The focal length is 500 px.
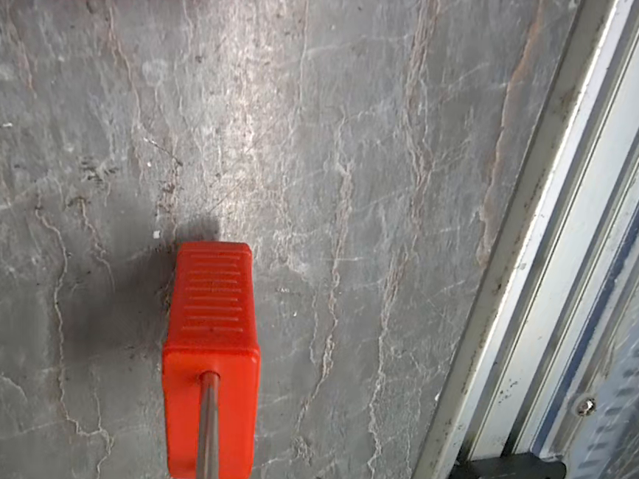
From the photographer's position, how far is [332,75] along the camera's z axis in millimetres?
149

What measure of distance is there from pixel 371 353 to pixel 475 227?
0.189 ft

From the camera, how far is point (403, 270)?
0.190 metres

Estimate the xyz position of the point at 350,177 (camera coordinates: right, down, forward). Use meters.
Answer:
(0.008, -0.018, 0.164)

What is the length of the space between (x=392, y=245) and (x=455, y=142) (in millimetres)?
37

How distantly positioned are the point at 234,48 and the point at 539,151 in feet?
0.410

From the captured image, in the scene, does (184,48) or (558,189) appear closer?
(184,48)

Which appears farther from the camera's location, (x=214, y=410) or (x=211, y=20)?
(x=211, y=20)

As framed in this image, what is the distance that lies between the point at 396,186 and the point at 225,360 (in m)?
0.095

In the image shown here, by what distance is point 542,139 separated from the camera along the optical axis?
204 millimetres

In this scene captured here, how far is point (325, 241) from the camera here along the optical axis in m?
0.167

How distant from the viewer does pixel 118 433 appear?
14.8 centimetres

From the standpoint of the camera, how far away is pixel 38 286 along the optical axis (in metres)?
0.121

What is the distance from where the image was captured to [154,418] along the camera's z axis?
0.505 feet

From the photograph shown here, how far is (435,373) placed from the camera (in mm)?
220

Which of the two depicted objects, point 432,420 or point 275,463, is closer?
point 275,463

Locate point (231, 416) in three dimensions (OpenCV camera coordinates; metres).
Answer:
(-0.020, 0.037, 0.106)

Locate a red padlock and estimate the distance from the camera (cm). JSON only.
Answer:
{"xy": [211, 343], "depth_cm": 10.1}
